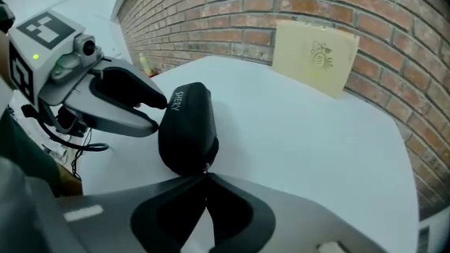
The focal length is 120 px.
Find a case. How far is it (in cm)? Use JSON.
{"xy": [187, 126], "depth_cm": 12.7}
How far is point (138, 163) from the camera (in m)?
0.167
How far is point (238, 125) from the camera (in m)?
0.207
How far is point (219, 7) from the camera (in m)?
0.397
